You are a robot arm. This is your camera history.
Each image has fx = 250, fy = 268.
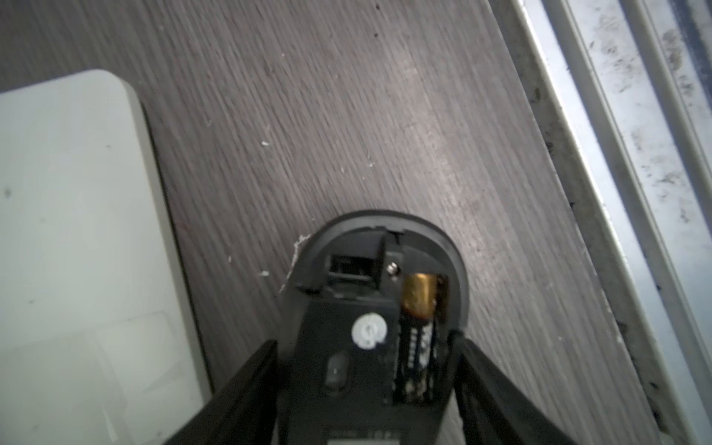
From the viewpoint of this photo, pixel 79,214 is 9.3 cm away.
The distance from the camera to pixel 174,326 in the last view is 9.5 cm.
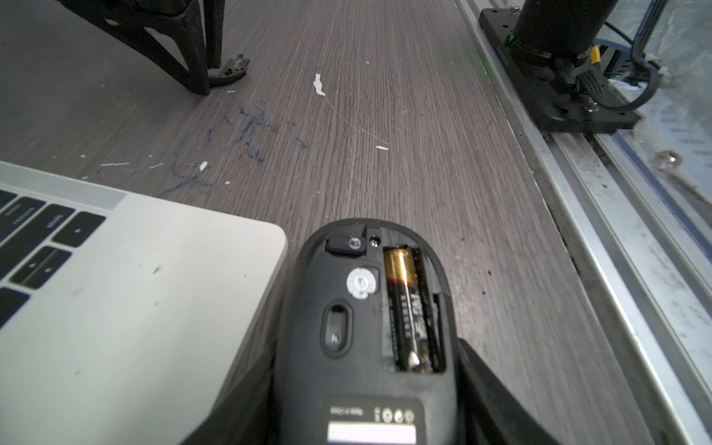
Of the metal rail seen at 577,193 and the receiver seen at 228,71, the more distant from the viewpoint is the receiver.
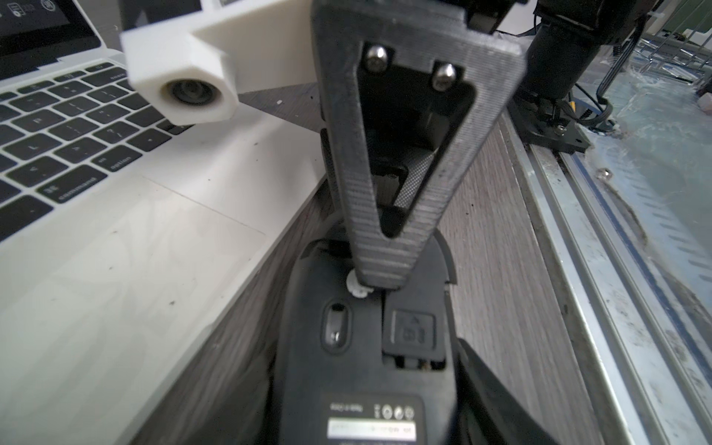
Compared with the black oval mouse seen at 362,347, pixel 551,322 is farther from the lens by 5.9 cm.
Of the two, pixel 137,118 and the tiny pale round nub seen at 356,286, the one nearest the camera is the tiny pale round nub seen at 356,286.
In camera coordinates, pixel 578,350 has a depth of 12.7 cm.
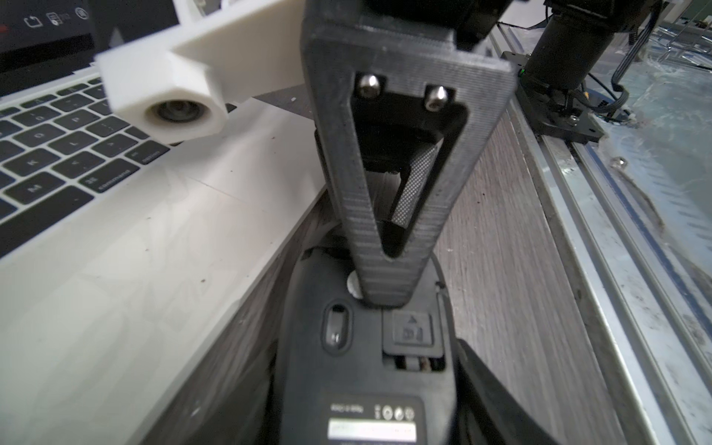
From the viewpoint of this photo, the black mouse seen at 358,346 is 7.3 cm away.
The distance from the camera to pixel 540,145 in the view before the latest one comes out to 25.3 cm.
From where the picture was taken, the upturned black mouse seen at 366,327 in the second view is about 7.6 cm away.
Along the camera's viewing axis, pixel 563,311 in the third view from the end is 11.2 cm out.
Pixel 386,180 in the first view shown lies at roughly 10.3 cm from the camera.
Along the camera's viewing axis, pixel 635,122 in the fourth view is 29.7 cm out.
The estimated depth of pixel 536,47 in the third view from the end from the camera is 20.8 cm.
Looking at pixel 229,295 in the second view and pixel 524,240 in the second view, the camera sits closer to pixel 229,295 in the second view.
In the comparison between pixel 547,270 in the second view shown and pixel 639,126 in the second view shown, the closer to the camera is pixel 547,270 in the second view shown.
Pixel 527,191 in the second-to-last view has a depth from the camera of 20.4 cm.
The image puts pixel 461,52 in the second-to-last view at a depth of 7.0 cm.
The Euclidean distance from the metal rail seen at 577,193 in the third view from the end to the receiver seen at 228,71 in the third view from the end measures 26.9 cm.
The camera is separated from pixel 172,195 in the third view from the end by 14.0 cm.
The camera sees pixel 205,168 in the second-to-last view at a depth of 14.7 cm.
